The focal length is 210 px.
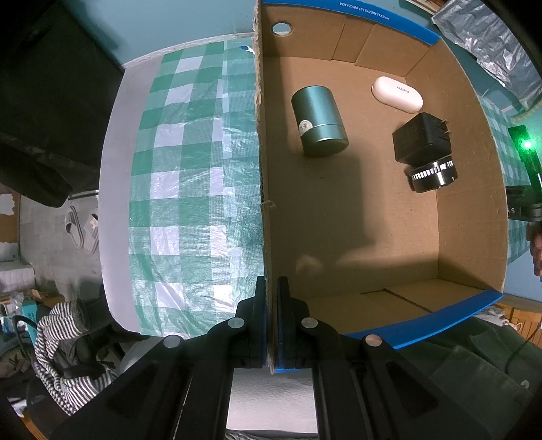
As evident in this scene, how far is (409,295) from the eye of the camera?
16.4 cm

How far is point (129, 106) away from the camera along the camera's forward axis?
199 mm

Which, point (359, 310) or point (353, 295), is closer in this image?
point (359, 310)

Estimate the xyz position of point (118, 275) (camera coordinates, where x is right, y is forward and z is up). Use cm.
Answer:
(-17.9, 19.4, -5.6)

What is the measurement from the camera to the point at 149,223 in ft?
0.646

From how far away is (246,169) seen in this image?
200 millimetres

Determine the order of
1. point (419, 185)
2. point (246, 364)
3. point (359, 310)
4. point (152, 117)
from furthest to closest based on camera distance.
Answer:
point (152, 117), point (419, 185), point (359, 310), point (246, 364)

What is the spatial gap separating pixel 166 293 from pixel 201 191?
11.5cm

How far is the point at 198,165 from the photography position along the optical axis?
0.654 feet

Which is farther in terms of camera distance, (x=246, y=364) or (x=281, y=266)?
(x=281, y=266)

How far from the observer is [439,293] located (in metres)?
0.149

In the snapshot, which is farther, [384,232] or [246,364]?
[384,232]

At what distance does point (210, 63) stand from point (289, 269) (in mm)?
274

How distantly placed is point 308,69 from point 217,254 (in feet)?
0.802

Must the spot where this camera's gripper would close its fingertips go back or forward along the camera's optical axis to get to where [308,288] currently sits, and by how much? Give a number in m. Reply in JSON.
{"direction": "forward", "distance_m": 0.065}

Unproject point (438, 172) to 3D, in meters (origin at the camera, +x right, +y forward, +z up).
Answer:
(0.169, 0.151, 0.055)

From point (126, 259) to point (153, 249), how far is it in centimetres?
4.3

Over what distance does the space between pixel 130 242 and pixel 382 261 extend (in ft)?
0.915

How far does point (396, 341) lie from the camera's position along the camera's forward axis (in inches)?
3.62

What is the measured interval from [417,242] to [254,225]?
0.191 metres

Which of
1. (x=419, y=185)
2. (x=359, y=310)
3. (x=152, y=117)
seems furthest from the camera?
(x=152, y=117)

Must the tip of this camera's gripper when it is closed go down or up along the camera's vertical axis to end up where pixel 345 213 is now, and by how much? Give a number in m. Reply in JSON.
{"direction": "up", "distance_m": 0.049}

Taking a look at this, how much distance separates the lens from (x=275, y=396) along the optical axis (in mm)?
460

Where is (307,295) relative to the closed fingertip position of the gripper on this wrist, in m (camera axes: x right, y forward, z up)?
(0.037, 0.065, -0.032)

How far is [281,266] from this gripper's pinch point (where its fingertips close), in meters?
0.066

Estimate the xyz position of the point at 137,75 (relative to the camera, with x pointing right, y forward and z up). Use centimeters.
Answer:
(-19.7, 20.0, 22.8)

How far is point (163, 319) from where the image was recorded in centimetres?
19.4
